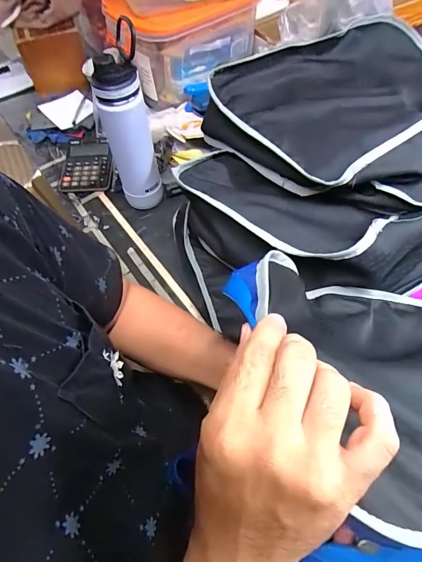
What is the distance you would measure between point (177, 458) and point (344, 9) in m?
0.905

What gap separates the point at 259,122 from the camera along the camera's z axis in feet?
1.725

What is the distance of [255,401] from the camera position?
186mm

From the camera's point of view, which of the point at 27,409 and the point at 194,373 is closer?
the point at 27,409

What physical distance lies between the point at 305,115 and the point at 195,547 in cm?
55.1

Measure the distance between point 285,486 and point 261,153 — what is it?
1.485 feet

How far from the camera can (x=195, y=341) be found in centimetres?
40.0

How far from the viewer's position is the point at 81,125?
2.810ft

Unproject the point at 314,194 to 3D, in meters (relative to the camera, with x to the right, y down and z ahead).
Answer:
(0.144, -0.120, 0.499)

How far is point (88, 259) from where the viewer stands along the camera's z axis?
0.376 metres

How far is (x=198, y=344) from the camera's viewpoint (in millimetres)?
399

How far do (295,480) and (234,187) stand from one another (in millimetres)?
396

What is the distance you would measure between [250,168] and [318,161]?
4.27 inches

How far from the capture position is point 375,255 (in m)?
0.381

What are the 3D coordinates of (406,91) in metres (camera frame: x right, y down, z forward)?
(0.317, -0.308, 0.583)

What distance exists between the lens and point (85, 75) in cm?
88.9

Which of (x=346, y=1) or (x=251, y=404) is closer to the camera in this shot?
(x=251, y=404)

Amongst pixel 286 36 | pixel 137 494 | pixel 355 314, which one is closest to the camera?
pixel 137 494

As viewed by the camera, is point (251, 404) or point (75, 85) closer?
point (251, 404)

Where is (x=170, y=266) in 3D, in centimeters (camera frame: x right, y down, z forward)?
(-7.3, -2.6, 64.3)

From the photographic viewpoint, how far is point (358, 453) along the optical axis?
17.9 centimetres

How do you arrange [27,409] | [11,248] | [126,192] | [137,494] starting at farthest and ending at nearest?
1. [126,192]
2. [137,494]
3. [11,248]
4. [27,409]

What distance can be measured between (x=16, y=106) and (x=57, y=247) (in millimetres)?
841
